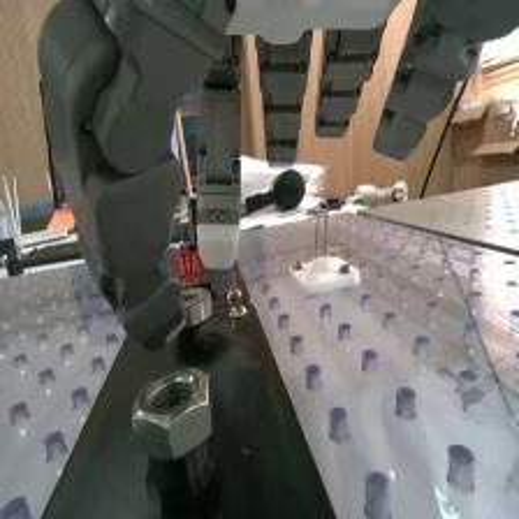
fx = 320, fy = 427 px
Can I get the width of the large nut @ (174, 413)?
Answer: 18 millimetres
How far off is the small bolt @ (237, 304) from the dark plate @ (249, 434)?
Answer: 89 millimetres
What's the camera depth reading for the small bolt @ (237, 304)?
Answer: 177 millimetres
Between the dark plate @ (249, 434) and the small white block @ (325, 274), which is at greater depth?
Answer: the small white block
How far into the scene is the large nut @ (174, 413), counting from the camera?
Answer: 73 millimetres
